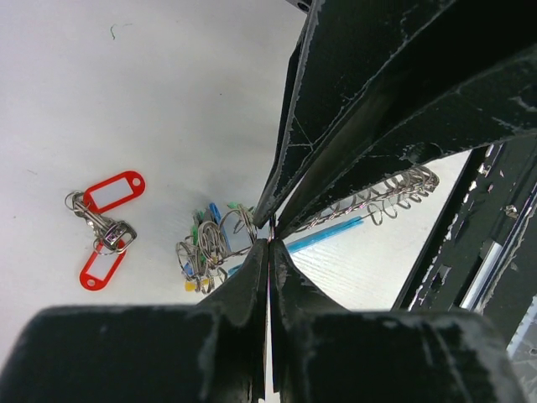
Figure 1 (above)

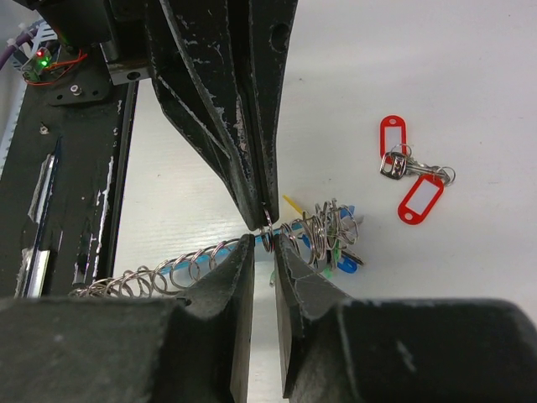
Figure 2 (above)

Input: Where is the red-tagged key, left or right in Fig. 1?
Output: Left.
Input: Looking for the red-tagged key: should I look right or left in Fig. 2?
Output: Right.
